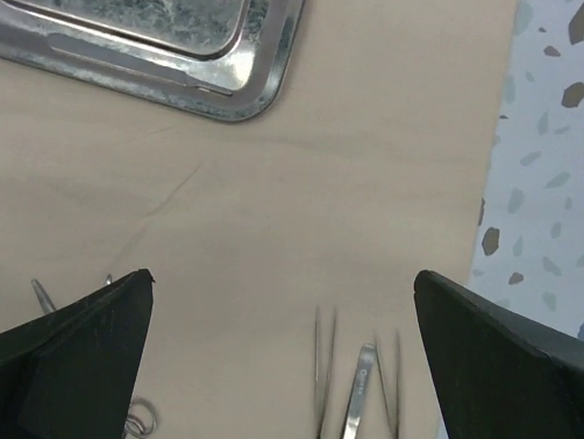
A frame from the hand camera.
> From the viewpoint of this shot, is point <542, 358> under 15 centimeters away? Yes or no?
yes
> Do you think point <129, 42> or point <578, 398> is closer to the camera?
The nearer one is point <578, 398>.
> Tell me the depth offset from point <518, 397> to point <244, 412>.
It's 25.4 centimeters farther away.
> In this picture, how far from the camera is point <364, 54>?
Roughly 30.0 centimeters.
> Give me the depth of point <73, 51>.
Somewhere near 29.6 centimeters.
